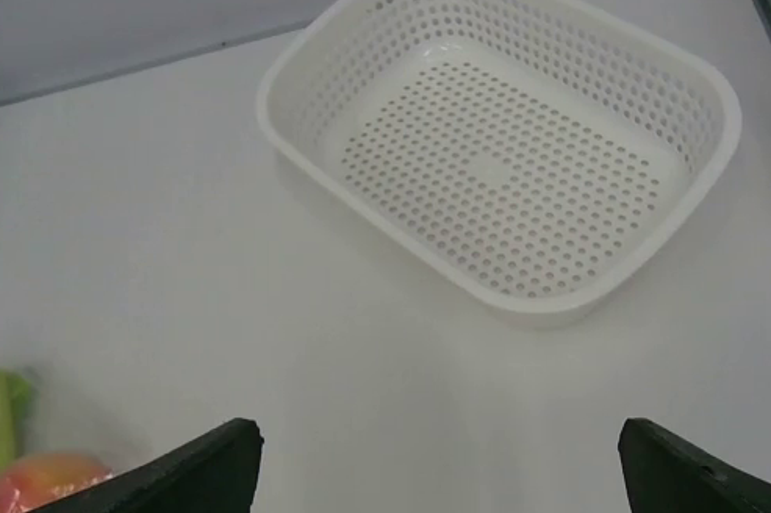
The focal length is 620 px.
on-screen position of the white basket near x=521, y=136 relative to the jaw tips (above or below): Above.
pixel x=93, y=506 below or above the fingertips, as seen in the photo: Below.
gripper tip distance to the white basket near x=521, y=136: 43.8 centimetres.
